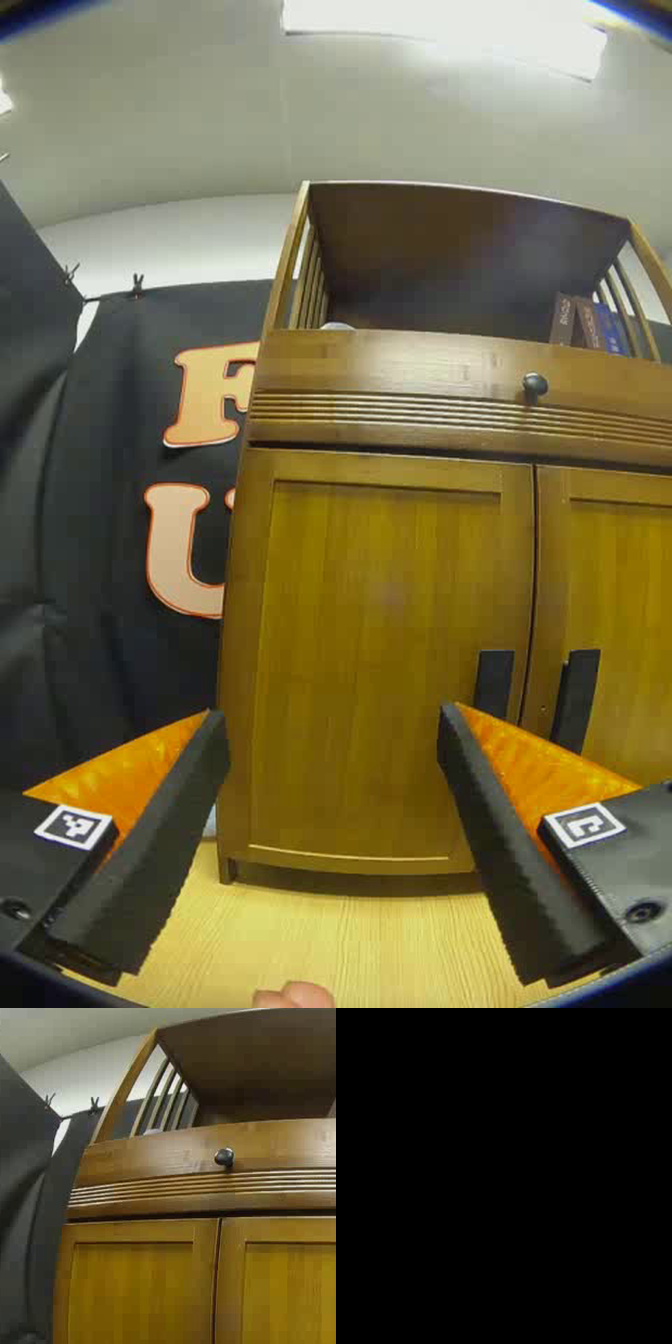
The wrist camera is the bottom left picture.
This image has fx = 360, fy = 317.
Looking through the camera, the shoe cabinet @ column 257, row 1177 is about 18.4 inches away.
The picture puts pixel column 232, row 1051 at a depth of 34.9 inches.
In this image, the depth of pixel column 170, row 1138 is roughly 23.0 inches.
